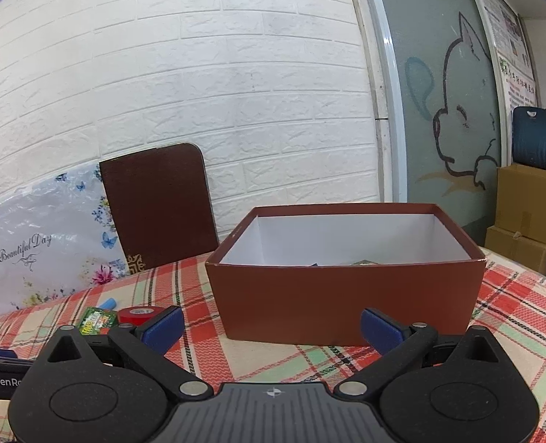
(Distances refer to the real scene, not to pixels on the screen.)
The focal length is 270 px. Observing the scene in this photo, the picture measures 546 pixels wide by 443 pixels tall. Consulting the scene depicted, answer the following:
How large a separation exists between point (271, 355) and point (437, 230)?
28.1cm

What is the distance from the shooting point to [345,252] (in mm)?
406

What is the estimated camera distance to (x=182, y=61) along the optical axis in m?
0.473

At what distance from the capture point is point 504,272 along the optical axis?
29.5 centimetres

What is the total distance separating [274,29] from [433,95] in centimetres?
56.0

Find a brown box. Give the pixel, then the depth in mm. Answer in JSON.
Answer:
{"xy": [346, 301], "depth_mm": 234}

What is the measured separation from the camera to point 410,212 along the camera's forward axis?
361 millimetres

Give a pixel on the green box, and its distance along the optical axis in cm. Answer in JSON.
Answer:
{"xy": [98, 321], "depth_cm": 30.8}

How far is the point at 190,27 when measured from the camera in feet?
1.501

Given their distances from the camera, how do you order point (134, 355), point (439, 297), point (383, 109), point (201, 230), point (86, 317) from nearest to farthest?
1. point (134, 355)
2. point (439, 297)
3. point (86, 317)
4. point (201, 230)
5. point (383, 109)

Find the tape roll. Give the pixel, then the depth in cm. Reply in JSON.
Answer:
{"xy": [139, 313], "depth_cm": 30.9}

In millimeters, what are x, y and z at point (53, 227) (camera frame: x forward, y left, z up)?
(416, 445, -1)

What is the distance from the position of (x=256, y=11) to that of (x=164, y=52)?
23.4 centimetres

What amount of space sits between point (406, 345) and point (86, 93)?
2.040 feet

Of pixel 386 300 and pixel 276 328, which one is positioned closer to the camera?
pixel 386 300

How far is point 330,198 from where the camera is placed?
674mm

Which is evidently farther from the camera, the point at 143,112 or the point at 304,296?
the point at 143,112

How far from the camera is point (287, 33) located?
21.16 inches

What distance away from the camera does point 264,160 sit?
1.932ft

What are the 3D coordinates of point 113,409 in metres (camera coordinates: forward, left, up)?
(0.040, 0.034, -0.039)
